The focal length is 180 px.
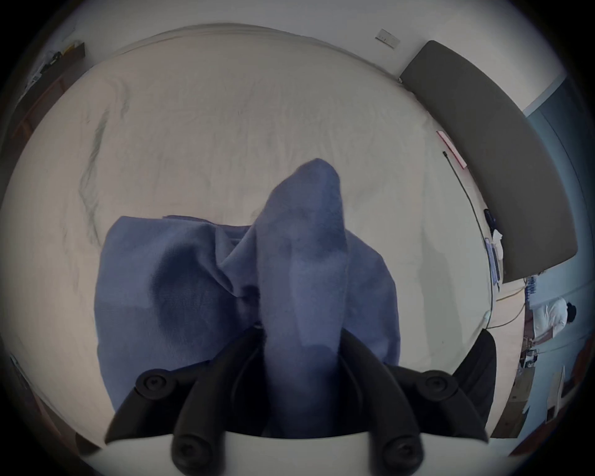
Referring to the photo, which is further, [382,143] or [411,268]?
[382,143]

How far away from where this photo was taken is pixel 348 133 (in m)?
0.23

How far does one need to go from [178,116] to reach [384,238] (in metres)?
0.29

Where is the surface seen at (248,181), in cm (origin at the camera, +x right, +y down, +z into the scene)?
(-4.6, -5.4, 15.4)

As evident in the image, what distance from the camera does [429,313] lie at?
18.1cm

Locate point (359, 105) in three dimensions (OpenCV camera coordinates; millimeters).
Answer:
(133, -286, 293)

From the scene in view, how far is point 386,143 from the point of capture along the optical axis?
0.27m

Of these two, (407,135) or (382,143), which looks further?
(407,135)

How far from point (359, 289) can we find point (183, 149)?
0.750 feet

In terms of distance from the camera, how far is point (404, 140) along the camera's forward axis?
30.6cm

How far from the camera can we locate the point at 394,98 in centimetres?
44.4

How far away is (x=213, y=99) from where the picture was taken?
176 mm

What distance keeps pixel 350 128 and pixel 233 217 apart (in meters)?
0.23

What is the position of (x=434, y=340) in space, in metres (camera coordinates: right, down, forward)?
(0.196, 0.145, 0.173)

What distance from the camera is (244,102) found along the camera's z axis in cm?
19.0

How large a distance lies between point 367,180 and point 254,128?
0.505ft

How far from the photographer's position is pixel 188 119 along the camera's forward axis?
155 millimetres

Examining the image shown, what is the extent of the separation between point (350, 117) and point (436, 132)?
628 millimetres

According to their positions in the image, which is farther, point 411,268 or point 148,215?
point 411,268

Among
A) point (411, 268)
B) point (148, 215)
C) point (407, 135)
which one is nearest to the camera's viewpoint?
point (148, 215)

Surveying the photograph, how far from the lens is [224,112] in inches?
6.86

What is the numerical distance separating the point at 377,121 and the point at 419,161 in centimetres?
12.5

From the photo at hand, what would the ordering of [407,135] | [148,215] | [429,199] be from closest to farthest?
[148,215] → [429,199] → [407,135]
